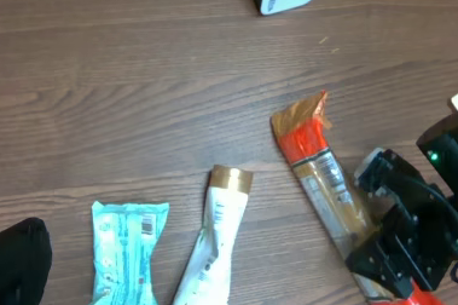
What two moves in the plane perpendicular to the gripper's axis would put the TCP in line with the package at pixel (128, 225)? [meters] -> Shift 0.136 m to the left and 0.246 m down.
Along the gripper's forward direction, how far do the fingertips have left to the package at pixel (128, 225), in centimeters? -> 26.2 cm.
